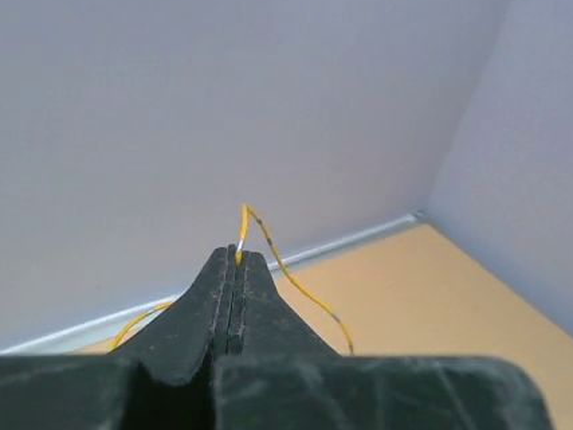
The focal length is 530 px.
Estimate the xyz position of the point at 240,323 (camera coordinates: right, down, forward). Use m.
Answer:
(-0.008, 0.019, 0.091)

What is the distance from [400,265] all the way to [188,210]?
1.401ft

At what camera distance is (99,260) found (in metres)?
0.655

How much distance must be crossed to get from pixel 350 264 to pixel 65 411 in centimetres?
90.3

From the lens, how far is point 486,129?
36.27 inches

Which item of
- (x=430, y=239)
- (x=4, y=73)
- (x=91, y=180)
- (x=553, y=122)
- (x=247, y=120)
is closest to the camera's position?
(x=4, y=73)

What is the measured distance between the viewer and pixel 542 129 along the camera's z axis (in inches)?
33.29

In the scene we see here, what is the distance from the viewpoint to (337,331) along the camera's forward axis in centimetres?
79.1

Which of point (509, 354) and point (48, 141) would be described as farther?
point (509, 354)

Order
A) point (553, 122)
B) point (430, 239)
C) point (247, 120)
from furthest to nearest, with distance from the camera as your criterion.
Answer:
point (430, 239), point (553, 122), point (247, 120)

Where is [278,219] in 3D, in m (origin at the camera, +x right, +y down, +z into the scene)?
(-0.014, 0.007, 0.830)

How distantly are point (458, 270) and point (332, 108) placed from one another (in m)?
0.418

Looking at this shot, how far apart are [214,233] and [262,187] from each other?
0.315 ft

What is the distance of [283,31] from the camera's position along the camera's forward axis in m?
0.609

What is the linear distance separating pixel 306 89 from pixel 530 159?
42.2 centimetres

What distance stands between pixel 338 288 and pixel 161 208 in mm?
342

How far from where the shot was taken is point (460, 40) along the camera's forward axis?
83.3 cm

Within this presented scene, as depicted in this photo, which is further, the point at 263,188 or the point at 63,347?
the point at 263,188

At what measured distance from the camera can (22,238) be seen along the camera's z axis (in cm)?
56.6

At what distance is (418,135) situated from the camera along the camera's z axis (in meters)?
0.923

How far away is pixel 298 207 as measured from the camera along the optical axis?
0.845 meters

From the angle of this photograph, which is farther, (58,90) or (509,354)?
(509,354)

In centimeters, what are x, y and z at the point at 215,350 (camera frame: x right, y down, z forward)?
(-1.1, 2.1, 8.0)
